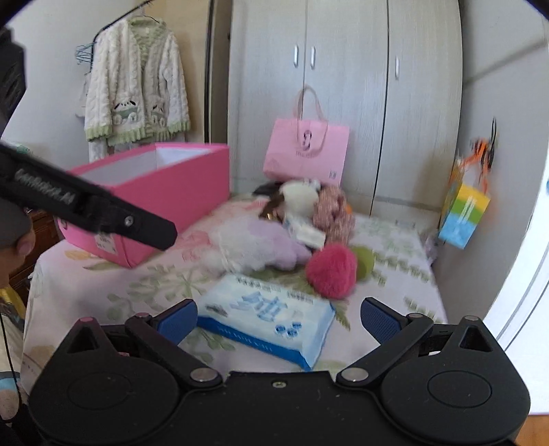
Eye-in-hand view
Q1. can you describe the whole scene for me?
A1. a black gripper is reaching over a table with a printed cloth, where a pale blue flat item, some soft toys and a pink box are laid out. behind it there's furniture against the wall, a pink bag and a knitted top hanging up on the left.

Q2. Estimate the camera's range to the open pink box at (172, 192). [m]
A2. 0.332m.

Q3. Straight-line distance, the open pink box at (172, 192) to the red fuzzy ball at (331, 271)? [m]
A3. 0.239m.

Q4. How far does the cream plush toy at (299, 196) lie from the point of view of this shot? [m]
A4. 0.396m.

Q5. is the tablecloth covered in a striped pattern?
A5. no, it's floral

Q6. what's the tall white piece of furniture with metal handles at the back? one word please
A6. wardrobe

